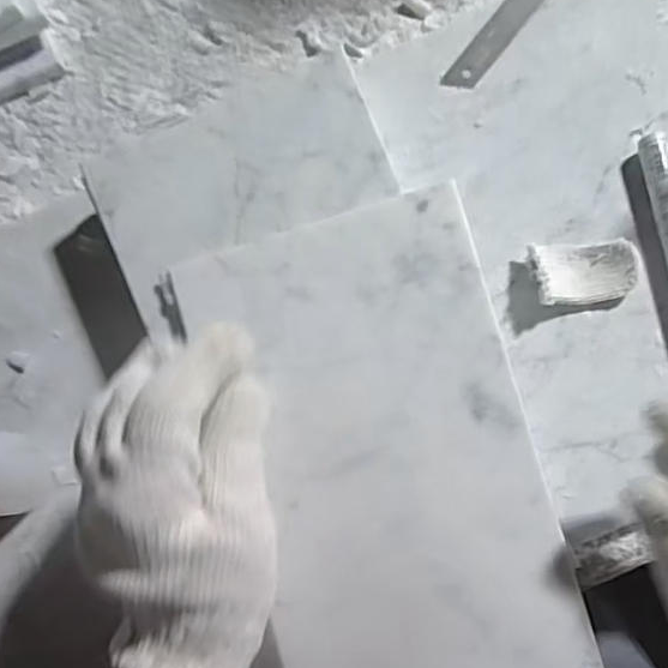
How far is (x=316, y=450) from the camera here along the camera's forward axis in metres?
0.338

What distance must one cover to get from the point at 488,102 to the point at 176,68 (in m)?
0.190

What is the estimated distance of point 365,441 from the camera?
1.108 ft

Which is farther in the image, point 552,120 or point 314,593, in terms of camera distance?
point 552,120

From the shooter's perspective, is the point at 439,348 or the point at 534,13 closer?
the point at 439,348

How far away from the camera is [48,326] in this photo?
432 millimetres

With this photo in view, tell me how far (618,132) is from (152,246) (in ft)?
0.870

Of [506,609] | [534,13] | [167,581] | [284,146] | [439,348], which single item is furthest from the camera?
[534,13]

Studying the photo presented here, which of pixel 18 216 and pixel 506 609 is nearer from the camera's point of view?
pixel 506 609

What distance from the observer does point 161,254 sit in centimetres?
38.3

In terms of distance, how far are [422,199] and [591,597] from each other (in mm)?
282

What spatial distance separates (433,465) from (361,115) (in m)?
0.186

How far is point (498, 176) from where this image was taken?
0.418 meters

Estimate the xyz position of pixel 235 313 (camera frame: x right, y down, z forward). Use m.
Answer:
(-0.047, -0.004, 0.359)

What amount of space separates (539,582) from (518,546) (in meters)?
0.020

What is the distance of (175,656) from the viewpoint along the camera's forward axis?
0.828 feet

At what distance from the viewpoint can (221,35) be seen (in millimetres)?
476

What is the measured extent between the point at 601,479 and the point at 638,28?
256 millimetres

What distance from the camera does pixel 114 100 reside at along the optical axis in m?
0.477

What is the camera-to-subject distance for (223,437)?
269mm

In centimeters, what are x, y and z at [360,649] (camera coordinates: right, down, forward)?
(1.3, 15.8, 30.9)

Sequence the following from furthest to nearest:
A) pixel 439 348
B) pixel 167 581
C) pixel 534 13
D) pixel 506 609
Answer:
pixel 534 13, pixel 439 348, pixel 506 609, pixel 167 581

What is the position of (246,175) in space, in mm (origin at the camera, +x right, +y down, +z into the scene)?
(-42, -73, 393)
